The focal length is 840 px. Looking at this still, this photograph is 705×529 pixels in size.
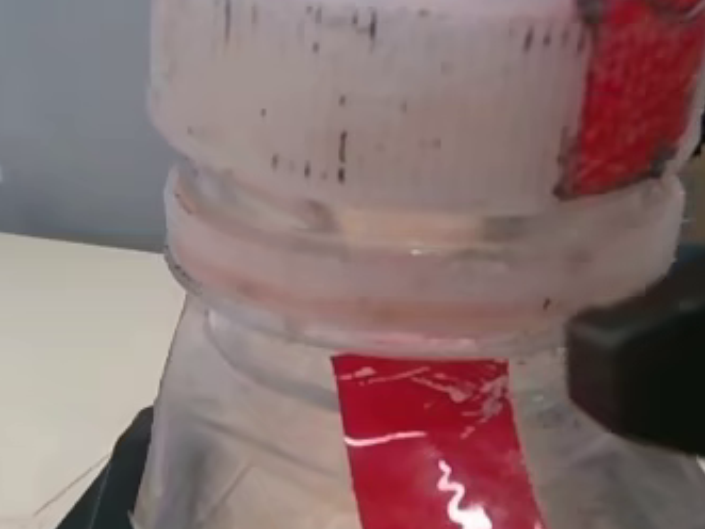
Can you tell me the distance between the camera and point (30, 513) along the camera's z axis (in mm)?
325

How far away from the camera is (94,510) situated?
0.226ft

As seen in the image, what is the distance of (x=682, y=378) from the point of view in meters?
0.059

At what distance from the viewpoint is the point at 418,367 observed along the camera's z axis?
0.202ft

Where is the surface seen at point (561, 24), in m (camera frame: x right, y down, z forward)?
(0.014, -0.016, 0.060)

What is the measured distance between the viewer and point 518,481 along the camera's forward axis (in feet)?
0.197

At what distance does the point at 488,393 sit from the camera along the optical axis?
0.062m

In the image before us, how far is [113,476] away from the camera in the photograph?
72mm

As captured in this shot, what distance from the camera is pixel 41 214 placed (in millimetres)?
823

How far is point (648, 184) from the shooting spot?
0.066 m
